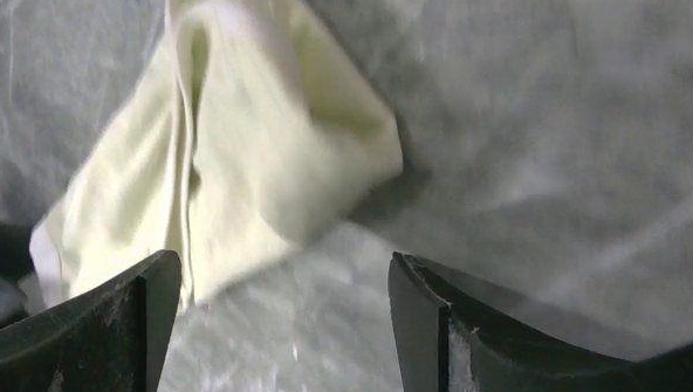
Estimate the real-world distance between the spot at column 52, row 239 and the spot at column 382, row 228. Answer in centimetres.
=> About 20.4 centimetres
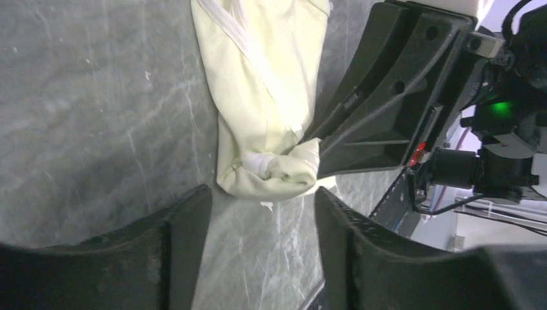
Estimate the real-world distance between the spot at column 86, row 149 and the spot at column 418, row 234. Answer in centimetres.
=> About 53.1 centimetres
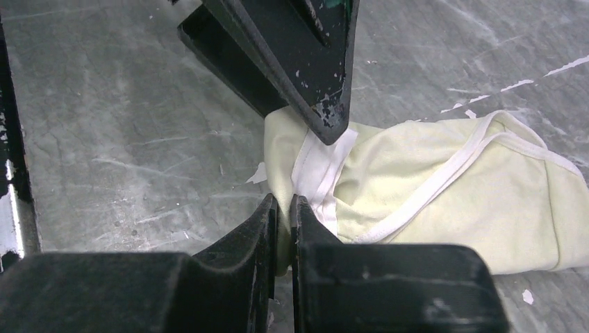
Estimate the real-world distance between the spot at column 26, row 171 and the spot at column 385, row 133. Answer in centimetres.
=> About 19.1 centimetres
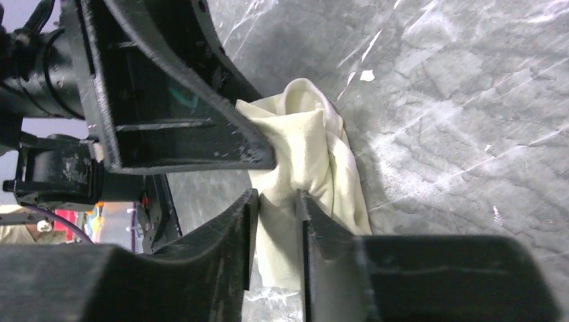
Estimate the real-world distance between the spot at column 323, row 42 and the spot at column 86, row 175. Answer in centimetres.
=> About 33.5 centimetres
